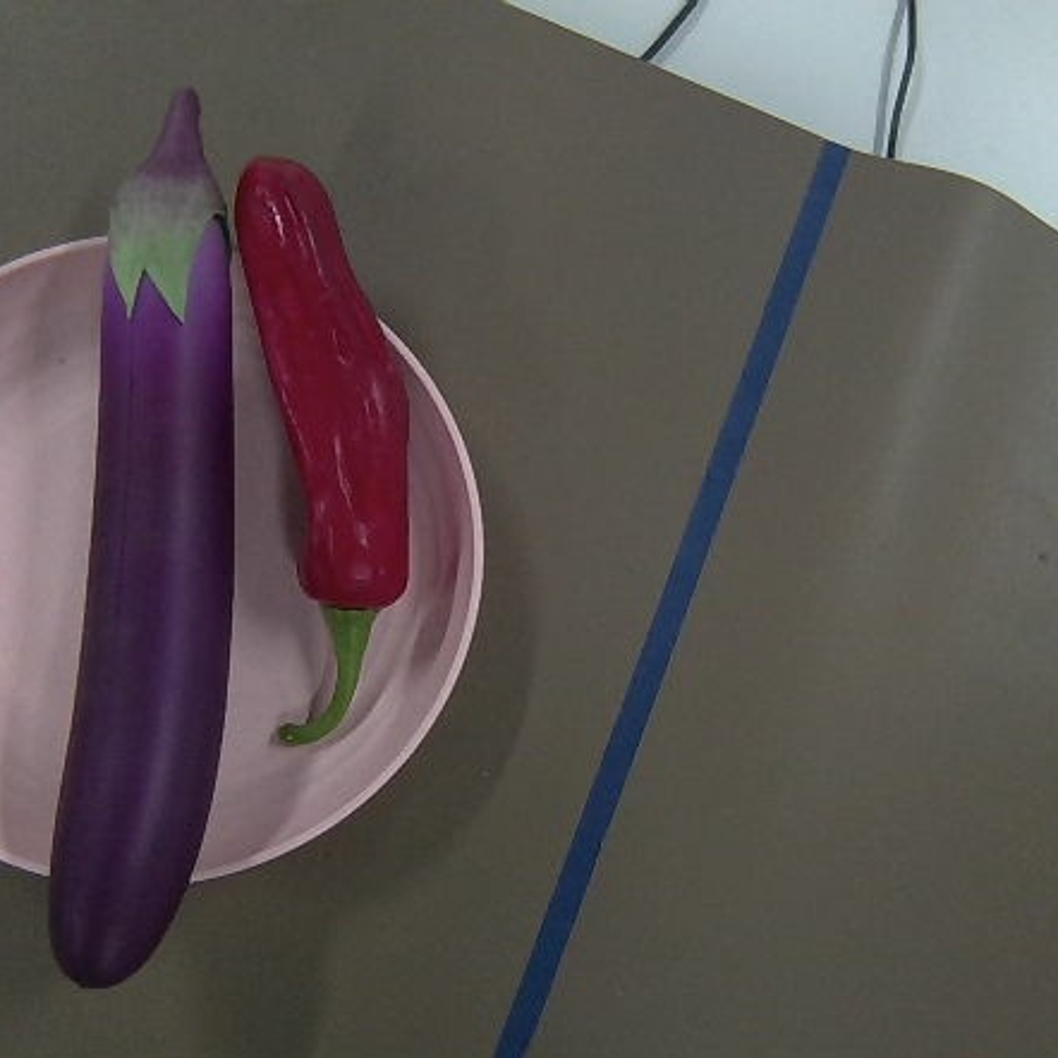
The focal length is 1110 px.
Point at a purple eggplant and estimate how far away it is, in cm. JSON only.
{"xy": [147, 719], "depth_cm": 30.7}
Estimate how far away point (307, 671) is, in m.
0.364
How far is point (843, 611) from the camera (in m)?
0.389
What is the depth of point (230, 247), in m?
0.336
